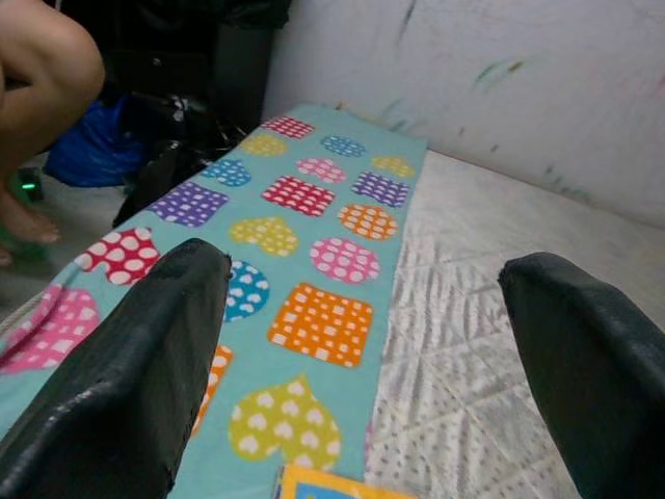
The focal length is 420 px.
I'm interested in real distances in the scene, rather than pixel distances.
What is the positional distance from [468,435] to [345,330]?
0.198 meters

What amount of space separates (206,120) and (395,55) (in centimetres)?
57.1

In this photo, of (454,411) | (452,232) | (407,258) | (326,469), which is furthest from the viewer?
(452,232)

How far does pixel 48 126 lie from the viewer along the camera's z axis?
75.6 centimetres

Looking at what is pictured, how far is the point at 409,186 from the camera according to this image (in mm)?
1027

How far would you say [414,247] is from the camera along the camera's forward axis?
32.11 inches

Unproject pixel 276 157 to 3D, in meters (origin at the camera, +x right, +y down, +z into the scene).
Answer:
(-0.131, -0.198, 0.971)

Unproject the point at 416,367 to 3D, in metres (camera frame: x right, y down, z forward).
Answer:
(0.109, 0.164, 0.570)

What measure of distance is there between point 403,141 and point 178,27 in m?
0.663

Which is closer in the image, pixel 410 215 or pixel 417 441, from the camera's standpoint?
pixel 417 441

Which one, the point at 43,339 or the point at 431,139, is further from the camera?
the point at 431,139

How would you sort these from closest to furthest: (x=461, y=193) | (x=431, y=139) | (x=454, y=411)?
1. (x=454, y=411)
2. (x=461, y=193)
3. (x=431, y=139)

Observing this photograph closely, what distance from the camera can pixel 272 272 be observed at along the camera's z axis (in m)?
0.649

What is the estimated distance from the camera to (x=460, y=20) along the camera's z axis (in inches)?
45.33

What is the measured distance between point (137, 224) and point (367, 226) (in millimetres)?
408

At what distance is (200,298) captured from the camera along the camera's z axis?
0.080m

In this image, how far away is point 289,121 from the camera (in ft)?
3.811

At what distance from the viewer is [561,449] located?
81 mm

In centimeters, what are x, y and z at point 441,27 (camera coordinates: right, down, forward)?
(29.3, -59.6, 117.0)

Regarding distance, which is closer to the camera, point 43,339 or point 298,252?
point 43,339

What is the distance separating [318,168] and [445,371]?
559 millimetres

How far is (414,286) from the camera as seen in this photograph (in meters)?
0.716

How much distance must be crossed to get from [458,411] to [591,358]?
509 mm
